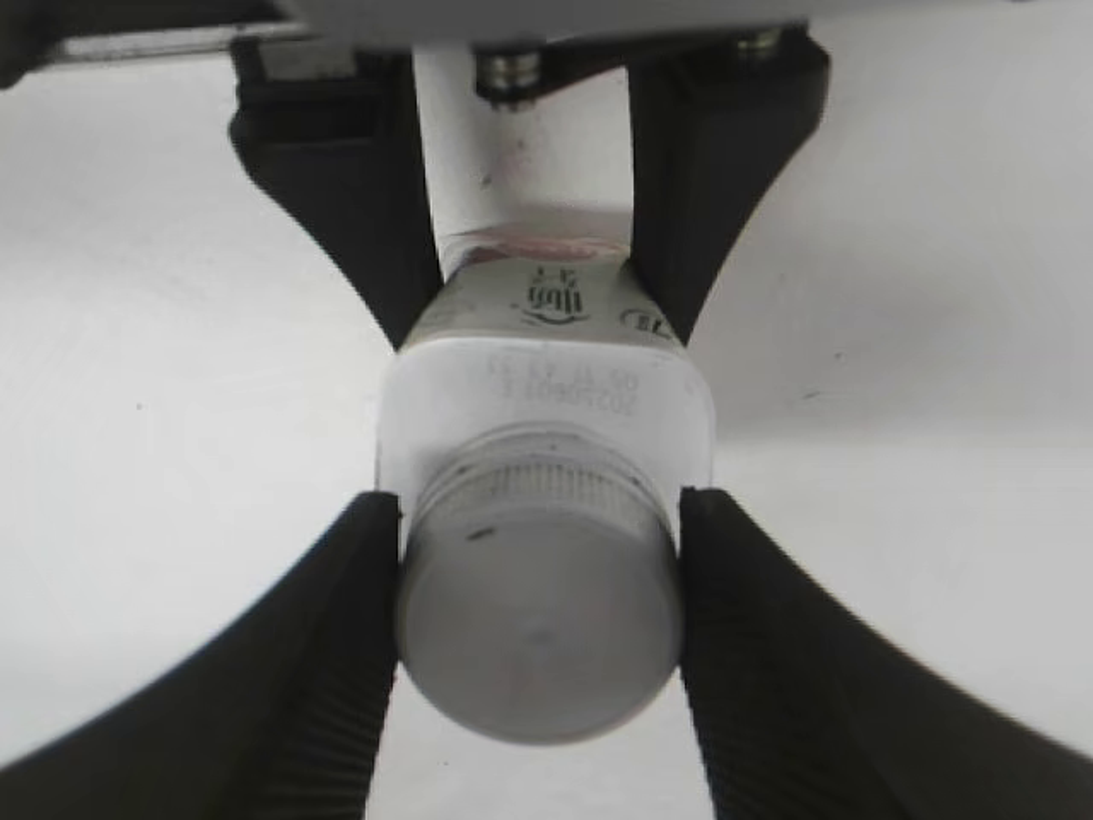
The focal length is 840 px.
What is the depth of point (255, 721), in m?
0.07
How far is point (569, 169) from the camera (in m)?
0.21
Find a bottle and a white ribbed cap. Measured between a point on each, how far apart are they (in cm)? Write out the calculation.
Bottle: at (549, 405), depth ≈ 11.9 cm
White ribbed cap: at (540, 622), depth ≈ 10.6 cm
Gap across the image ≈ 2.7 cm
Depth gap = 11.9 - 10.6 = 1.3 cm
Total distance = sqrt(gap across the image^2 + depth gap^2) = sqrt(2.7^2 + 1.3^2) = 3.0 cm
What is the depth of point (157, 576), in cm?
24.5
